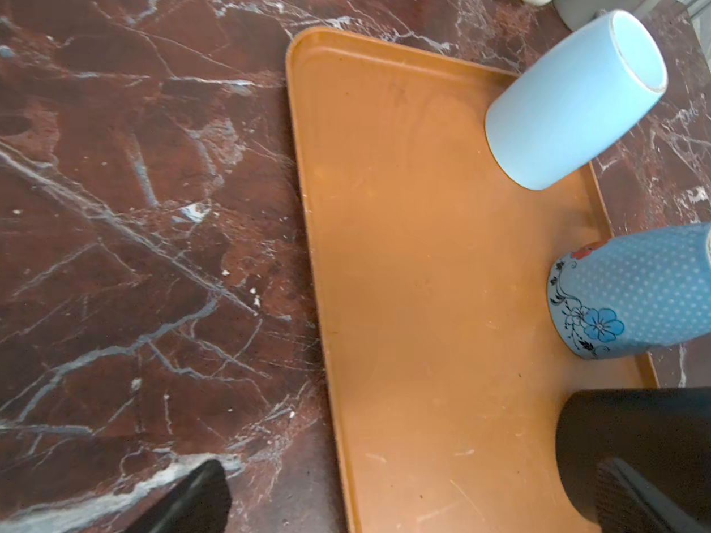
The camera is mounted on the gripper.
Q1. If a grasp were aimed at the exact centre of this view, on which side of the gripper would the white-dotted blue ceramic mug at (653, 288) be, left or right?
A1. right

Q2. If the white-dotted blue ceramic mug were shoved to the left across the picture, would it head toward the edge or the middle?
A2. the middle

